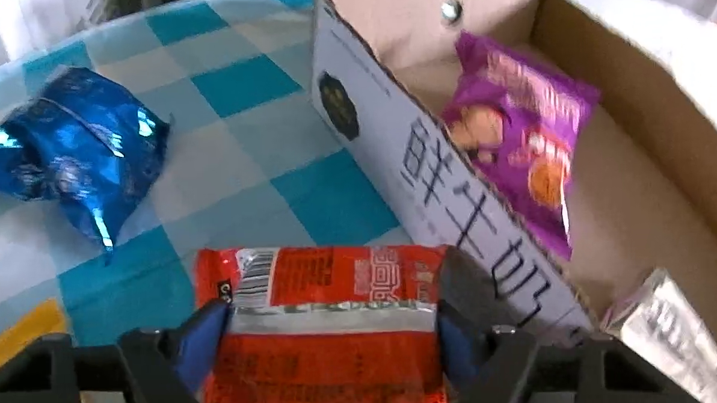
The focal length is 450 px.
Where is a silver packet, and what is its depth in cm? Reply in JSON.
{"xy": [678, 345], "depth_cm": 13.8}
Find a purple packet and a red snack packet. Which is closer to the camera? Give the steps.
Purple packet: pixel (521, 141), depth ≈ 19.3 cm
Red snack packet: pixel (329, 375), depth ≈ 11.8 cm
Comparison: 11.8 < 19.3
Closer to the camera: red snack packet
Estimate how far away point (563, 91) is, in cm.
21.2
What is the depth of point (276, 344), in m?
0.120
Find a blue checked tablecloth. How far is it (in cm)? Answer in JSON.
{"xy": [239, 86], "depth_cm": 27.0}
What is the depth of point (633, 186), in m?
0.231
